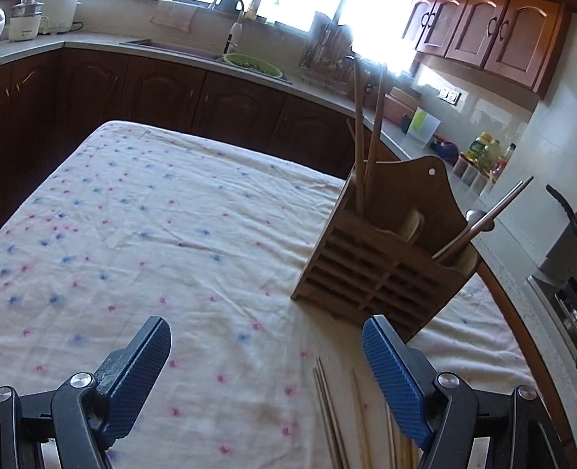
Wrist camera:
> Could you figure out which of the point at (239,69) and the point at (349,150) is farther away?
The point at (349,150)
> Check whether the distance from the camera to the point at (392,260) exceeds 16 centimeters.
Yes
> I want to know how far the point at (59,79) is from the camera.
Approx. 94 centimeters
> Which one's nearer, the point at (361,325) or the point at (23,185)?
The point at (361,325)
